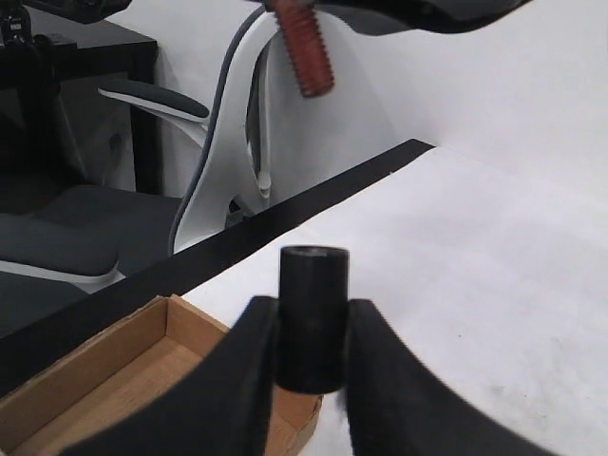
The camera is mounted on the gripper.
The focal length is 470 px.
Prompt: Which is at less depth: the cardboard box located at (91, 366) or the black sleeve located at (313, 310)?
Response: the black sleeve

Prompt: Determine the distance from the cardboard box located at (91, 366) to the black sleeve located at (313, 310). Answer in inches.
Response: 12 inches

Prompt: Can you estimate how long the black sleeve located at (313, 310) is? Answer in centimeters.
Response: 3 centimeters

